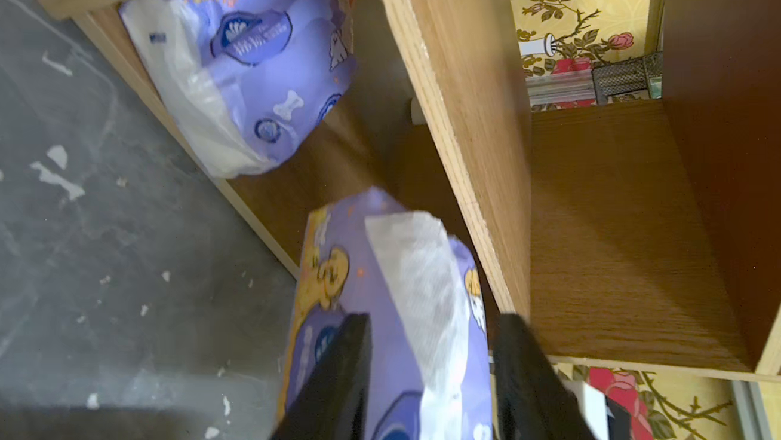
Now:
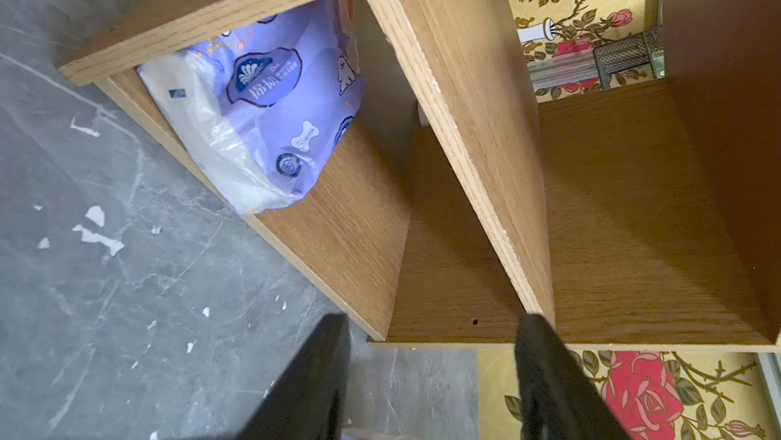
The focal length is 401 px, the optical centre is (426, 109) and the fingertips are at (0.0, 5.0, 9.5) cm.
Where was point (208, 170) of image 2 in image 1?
[181, 124]
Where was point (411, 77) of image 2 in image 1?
[401, 39]
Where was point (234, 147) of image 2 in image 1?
[211, 101]
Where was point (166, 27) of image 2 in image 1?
out of view
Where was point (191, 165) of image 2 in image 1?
[165, 118]
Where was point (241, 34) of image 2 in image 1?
out of view
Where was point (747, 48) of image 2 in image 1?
[748, 58]
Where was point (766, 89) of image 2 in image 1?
[763, 100]
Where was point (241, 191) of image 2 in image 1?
[215, 150]
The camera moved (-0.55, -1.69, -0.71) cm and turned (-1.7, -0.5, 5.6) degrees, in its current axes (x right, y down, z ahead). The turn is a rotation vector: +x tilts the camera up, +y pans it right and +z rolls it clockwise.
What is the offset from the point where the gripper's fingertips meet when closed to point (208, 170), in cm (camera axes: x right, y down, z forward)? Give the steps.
Match in image 1: (181, 124)
Lens distortion: small, but non-square pixels can throw off triangulation
Estimated depth: about 22.0 cm
Right of the camera: about -12.0 cm
Down from the camera: about 3.1 cm
Offset = (right, down, depth) - fingertips = (-12.0, 3.1, 22.0) - (0.0, 5.0, 9.5) = (-12.0, -1.9, 12.5) cm
Would closing now pinch that exact spot? no
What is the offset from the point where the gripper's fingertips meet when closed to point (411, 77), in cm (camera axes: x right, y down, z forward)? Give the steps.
Match in image 1: (401, 39)
Lens distortion: small
Without the rotation = (401, 39) rotated by (1.7, 0.5, -5.6) degrees = (397, 29)
Parallax in y = 29 - 77 = -48 px
Pixels from centre = 29 - 109 = -80 px
Depth = (focal length * move down - pixels from centre * move ahead) / parallax = (401 * (-1.69) - (-80) * (-0.71)) / (-48) = (-677.69 - 56.8) / (-48) = -734.49 / (-48) = 15.3 cm
Right of the camera = (x - centre x) * depth / focal length = (411 - 426) * 15.3 / 401 = -0.6 cm
Down from the camera = (y - centre y) * depth / focal length = (77 - 109) * 15.3 / 401 = -1.2 cm
Offset = (right, down, depth) - fingertips = (-0.6, -1.2, 15.3) - (0.0, 5.0, 9.5) = (-0.6, -6.2, 5.8) cm
Would closing now pinch that exact spot? no
